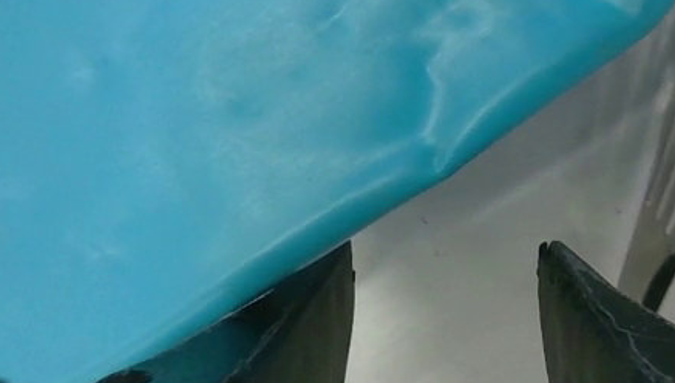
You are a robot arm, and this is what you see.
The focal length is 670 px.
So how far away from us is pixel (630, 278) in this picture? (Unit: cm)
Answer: 16.0 centimeters
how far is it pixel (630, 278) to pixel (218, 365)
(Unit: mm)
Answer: 116 millimeters
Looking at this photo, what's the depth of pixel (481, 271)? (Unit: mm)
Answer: 168 millimeters
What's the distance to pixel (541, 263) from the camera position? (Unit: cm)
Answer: 13.6 centimeters
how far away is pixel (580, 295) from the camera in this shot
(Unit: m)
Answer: 0.102 meters
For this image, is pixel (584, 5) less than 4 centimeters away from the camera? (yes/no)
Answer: no
